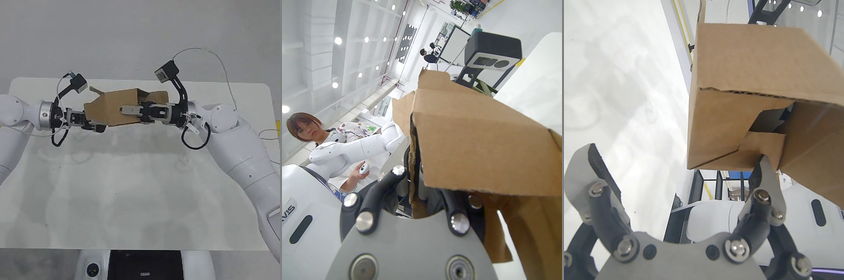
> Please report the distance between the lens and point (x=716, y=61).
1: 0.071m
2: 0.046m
1
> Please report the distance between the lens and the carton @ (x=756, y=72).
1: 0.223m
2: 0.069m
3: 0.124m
2
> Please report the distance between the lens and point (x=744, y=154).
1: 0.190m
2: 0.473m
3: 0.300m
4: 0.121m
4
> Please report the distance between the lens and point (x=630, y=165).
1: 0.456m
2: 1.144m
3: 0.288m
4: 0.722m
3
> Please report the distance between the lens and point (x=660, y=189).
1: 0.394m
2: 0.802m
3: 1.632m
1
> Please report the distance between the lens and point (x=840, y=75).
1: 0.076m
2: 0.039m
1
